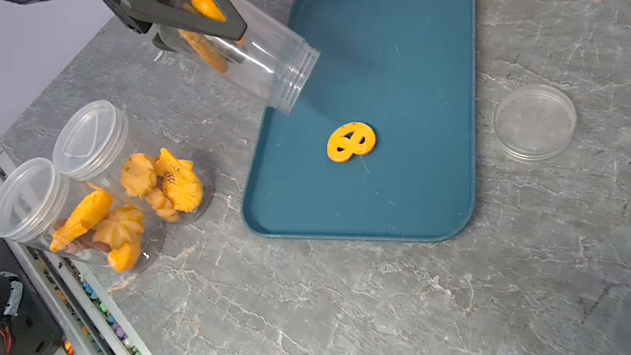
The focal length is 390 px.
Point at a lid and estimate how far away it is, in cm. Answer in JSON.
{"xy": [533, 116], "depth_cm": 33.9}
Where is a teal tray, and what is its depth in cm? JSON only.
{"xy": [388, 25], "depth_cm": 43.4}
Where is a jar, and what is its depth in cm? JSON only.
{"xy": [39, 195], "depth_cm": 30.2}
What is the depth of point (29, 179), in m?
0.313
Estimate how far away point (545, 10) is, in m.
0.385
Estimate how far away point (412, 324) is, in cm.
30.0
